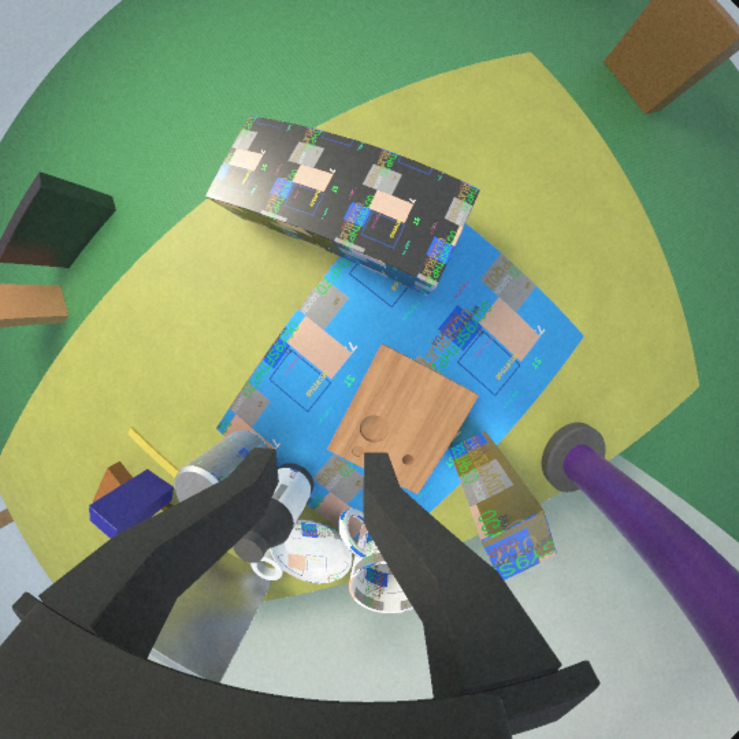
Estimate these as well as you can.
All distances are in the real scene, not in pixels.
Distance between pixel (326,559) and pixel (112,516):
299 mm
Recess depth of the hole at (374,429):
7 mm
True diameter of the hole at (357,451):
14 mm
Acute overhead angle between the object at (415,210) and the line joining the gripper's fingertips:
24°
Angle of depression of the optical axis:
80°
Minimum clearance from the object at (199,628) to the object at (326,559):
49 mm
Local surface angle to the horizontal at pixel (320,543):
0°
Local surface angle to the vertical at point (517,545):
90°
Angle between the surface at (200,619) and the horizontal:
90°
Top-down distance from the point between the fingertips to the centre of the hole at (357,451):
98 mm
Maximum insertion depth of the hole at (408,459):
9 mm
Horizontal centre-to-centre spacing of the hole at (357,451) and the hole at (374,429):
34 mm
